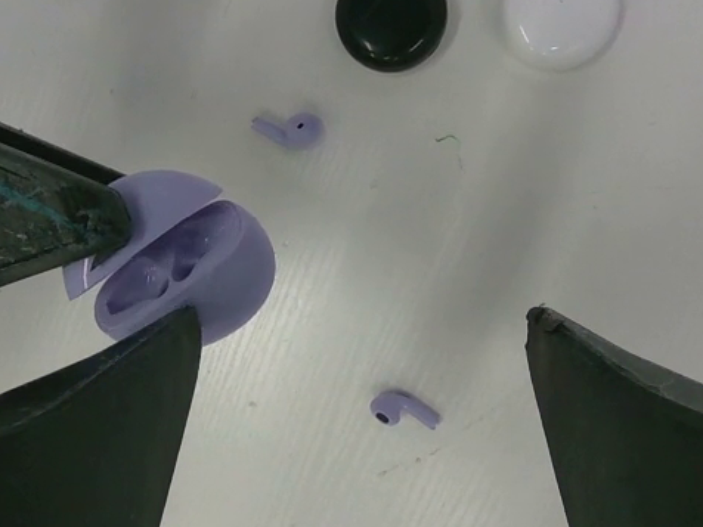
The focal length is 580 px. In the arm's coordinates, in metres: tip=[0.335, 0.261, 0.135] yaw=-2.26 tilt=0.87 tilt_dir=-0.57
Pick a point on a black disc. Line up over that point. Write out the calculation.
Black disc: pixel (390, 5)
Spot straight below the gripper: (402, 283)
Gap right in the picture ≈ -0.003 m
Gap up in the picture ≈ 0.121 m
Picture right, in the arm's axes = (cos(yaw), sin(yaw)) = (cos(-2.26), sin(-2.26)) = (-0.636, -0.772)
Picture up, in the arm's axes = (-sin(yaw), cos(yaw)) = (0.772, -0.636)
Move = gap right × picture right + gap up × picture up = -0.003 × (-0.636, -0.772) + 0.121 × (0.772, -0.636) = (0.095, -0.075) m
Target = tip + move = (0.335, 0.261) + (0.095, -0.075) = (0.430, 0.186) m
Length of the move = √(0.095² + (-0.075)²) = 0.121 m
Lined up already (within 0.02 m)? 0.121 ≥ 0.02, so no
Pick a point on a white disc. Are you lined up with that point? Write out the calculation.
White disc: pixel (561, 2)
Spot straight below the gripper: (402, 283)
Gap right in the picture ≈ 0.068 m
Gap up in the picture ≈ 0.118 m
Picture right, in the arm's axes = (cos(yaw), sin(yaw)) = (cos(-2.26), sin(-2.26)) = (-0.636, -0.772)
Picture up, in the arm's axes = (-sin(yaw), cos(yaw)) = (0.772, -0.636)
Move = gap right × picture right + gap up × picture up = 0.068 × (-0.636, -0.772) + 0.118 × (0.772, -0.636) = (0.048, -0.128) m
Target = tip + move = (0.335, 0.261) + (0.048, -0.128) = (0.383, 0.133) m
Length of the move = √(0.048² + (-0.128)²) = 0.137 m
Lined up (within 0.02 m)? 0.137 ≥ 0.02, so no
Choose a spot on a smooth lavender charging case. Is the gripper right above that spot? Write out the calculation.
Smooth lavender charging case: pixel (200, 253)
Spot straight below the gripper: (402, 283)
Gap right in the picture ≈ -0.037 m
Gap up in the picture ≈ 0.018 m
Picture right, in the arm's axes = (cos(yaw), sin(yaw)) = (cos(-2.26), sin(-2.26)) = (-0.636, -0.772)
Picture up, in the arm's axes = (-sin(yaw), cos(yaw)) = (0.772, -0.636)
Move = gap right × picture right + gap up × picture up = -0.037 × (-0.636, -0.772) + 0.018 × (0.772, -0.636) = (0.037, 0.017) m
Target = tip + move = (0.335, 0.261) + (0.037, 0.017) = (0.372, 0.278) m
Length of the move = √(0.037² + 0.017²) = 0.041 m
Lined up (within 0.02 m)? 0.041 ≥ 0.02, so no
